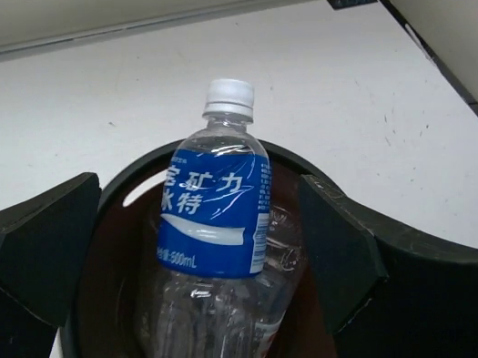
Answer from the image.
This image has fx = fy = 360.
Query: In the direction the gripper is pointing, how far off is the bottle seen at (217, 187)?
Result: 2.3 cm forward.
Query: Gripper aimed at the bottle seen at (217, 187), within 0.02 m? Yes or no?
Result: No
